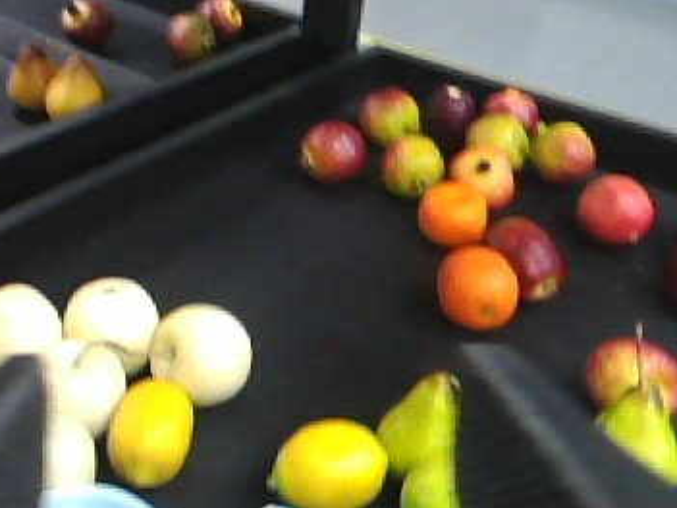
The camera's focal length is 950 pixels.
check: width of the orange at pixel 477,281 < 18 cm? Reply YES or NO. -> YES
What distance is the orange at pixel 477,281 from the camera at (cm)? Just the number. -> 89.5
